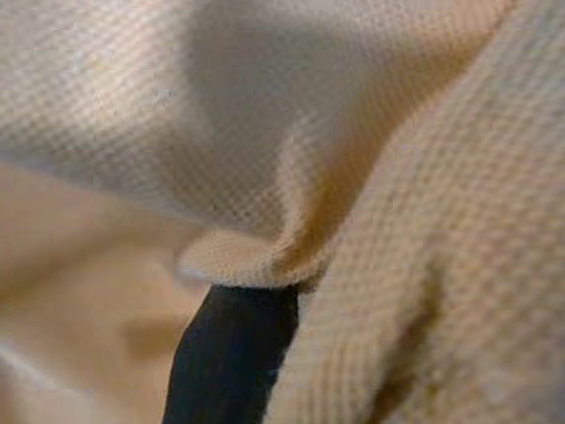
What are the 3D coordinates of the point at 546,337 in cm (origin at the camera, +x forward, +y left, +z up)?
(5.2, -2.6, -1.3)

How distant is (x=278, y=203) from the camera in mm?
62

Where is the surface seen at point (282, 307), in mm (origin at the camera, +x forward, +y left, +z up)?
(66, 0, -12)

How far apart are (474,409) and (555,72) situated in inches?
1.46

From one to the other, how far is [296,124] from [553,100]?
0.03 m

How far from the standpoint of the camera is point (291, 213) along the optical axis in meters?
0.06

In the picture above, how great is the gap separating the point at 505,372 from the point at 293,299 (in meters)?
0.03

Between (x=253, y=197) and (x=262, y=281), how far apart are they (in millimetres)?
11

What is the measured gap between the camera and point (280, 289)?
0.07 meters

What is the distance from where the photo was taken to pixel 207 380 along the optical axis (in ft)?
0.21

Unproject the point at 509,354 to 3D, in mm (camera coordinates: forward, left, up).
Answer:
(52, -23, -14)

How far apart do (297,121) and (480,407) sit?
36mm

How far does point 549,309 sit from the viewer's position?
0.05m

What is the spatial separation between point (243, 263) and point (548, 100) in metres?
0.04

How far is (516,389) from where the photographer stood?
51 millimetres

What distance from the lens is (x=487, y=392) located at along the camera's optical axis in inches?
2.09

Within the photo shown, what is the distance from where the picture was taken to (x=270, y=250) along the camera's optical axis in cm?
6.4

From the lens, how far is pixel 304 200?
0.06 meters
